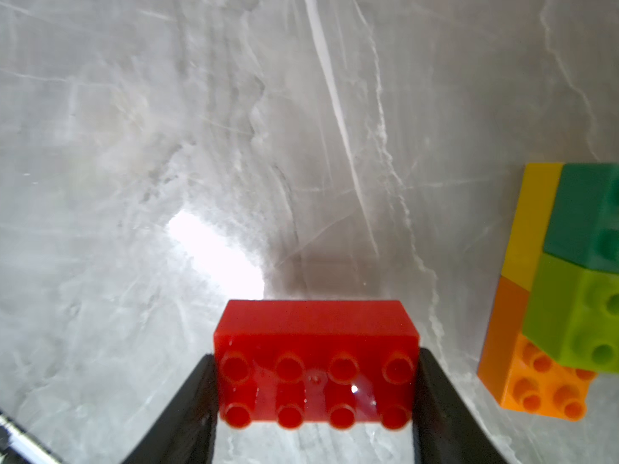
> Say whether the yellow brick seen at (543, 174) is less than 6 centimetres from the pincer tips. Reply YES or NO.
NO.
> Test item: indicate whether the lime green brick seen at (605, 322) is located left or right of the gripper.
Right.
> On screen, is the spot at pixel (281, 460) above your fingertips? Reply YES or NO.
NO.
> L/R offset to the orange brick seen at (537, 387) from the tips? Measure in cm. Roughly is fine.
Right by 10 centimetres.
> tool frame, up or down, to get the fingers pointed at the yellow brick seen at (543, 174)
Up.
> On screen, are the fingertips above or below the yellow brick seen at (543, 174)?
Below.
